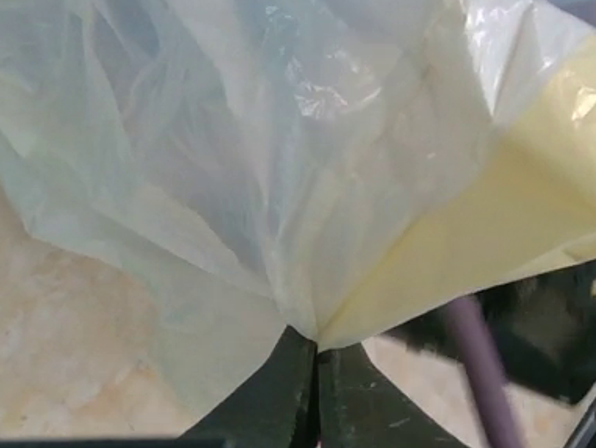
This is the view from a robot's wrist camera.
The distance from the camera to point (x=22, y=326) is 39.6 cm.
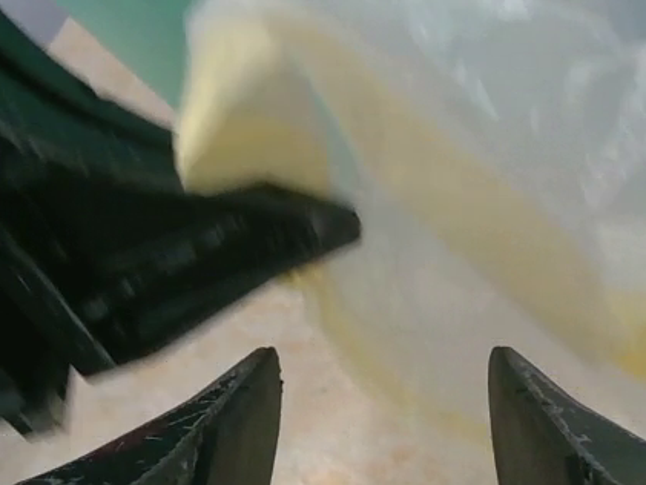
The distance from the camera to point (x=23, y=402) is 16.6 cm.
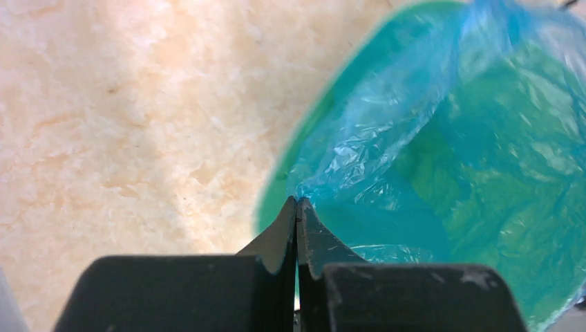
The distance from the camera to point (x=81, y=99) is 41.2 cm.
